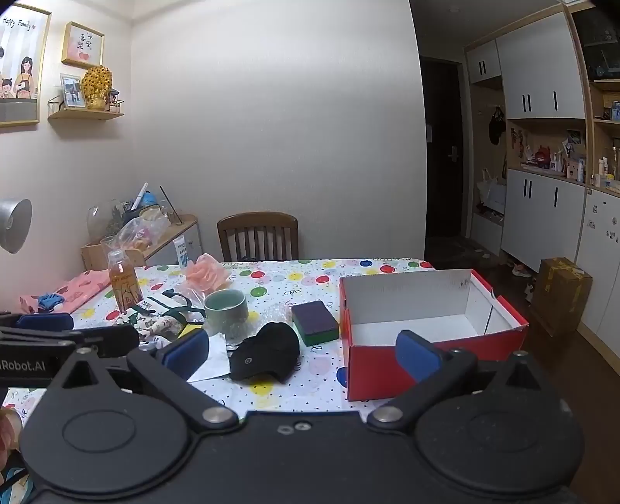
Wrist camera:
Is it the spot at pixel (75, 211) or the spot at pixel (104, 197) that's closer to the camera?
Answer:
The spot at pixel (75, 211)
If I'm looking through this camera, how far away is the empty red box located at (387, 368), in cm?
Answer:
35.3cm
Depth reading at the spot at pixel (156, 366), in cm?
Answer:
7.4cm
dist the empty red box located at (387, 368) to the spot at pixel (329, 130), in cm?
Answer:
129.1cm
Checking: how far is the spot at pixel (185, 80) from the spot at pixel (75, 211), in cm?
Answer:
89.7cm
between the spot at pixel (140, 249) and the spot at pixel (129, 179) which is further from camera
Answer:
The spot at pixel (129, 179)
